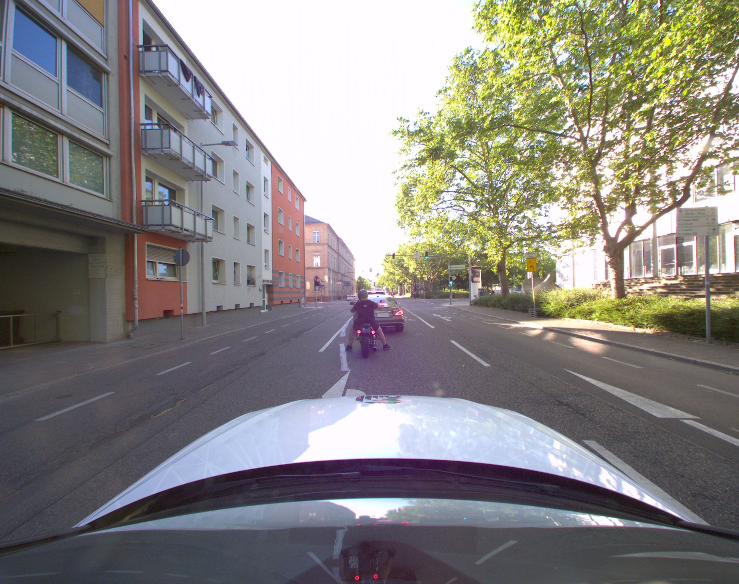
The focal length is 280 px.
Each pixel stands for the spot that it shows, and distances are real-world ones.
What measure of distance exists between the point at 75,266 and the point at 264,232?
1255 centimetres

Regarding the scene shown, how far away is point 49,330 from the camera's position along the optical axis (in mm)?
9075

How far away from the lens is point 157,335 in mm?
10466

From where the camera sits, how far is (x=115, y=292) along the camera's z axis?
916cm

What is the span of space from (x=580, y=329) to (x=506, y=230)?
12918 mm

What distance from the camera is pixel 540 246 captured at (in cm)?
2036

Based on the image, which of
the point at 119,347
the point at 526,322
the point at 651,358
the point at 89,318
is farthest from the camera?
the point at 526,322

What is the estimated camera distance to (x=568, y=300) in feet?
43.4

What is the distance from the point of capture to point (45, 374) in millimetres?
5737

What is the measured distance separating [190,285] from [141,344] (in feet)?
13.6

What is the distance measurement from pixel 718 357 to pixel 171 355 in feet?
42.6

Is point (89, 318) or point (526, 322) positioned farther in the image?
point (526, 322)

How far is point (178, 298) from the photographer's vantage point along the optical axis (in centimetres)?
1178

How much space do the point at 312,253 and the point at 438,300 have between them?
2309 centimetres

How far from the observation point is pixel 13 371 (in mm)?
5816

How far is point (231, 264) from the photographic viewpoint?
16028 millimetres

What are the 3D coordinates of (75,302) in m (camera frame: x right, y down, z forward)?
(-9.80, 0.39, 9.05)

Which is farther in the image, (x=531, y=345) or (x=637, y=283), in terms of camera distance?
(x=637, y=283)

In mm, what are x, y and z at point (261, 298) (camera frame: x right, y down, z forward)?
(-8187, 579, 20024)

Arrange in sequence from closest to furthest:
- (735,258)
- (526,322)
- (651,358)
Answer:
(651,358) → (526,322) → (735,258)

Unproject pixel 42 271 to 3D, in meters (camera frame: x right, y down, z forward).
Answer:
(-10.90, -0.59, 9.07)

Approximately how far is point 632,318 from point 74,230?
1790 cm

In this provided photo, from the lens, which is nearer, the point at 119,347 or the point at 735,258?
the point at 119,347
